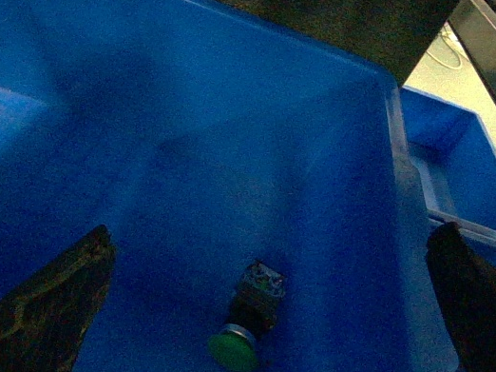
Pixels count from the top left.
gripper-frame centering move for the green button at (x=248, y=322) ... left: 0.002 meters / down: 0.173 meters
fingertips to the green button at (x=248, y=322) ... 0.198 meters
